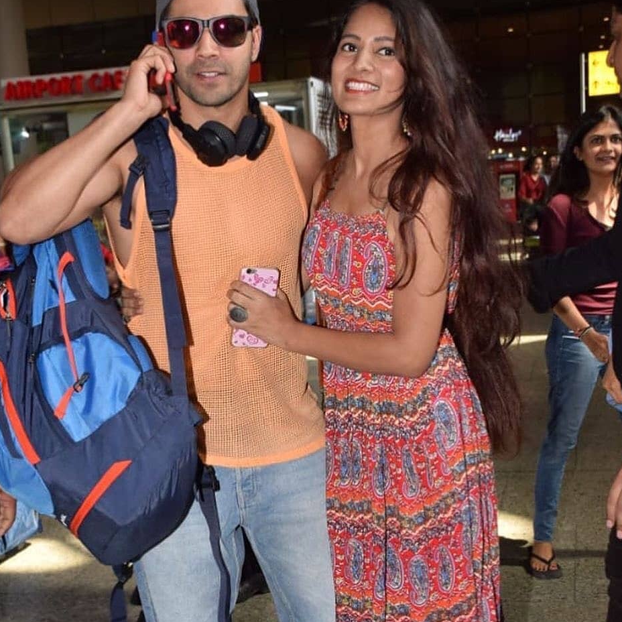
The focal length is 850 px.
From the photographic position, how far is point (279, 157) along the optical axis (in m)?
2.28

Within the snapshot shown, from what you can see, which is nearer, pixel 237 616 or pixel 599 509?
pixel 237 616

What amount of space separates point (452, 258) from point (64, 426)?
0.99 meters

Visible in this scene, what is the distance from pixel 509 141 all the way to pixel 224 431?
84.7 feet

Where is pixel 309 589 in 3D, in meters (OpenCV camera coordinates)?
(0.00, 0.74, 2.28)

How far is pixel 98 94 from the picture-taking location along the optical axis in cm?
998

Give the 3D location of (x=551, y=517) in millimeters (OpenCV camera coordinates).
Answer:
(1140, 976, 4066)

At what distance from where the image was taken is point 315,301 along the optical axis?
8.04 ft

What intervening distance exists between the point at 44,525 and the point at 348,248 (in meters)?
3.73

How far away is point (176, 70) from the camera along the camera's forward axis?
217 centimetres

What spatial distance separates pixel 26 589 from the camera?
425cm

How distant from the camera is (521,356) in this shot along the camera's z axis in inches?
334

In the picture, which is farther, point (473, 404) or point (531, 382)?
point (531, 382)

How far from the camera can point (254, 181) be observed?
7.21ft

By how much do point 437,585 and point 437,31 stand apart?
4.54 ft

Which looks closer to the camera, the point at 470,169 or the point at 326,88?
the point at 470,169

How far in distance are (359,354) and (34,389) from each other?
2.48ft

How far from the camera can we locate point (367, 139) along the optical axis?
2.27m

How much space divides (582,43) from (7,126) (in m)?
19.3

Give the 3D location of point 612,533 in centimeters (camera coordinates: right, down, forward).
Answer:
(81, 60, 230)

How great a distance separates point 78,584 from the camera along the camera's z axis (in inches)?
167

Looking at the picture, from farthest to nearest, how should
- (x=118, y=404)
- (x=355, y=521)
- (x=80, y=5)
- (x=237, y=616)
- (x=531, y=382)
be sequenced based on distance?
1. (x=80, y=5)
2. (x=531, y=382)
3. (x=237, y=616)
4. (x=355, y=521)
5. (x=118, y=404)

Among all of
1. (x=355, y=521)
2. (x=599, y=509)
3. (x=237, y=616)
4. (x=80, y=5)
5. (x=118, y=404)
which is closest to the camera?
(x=118, y=404)
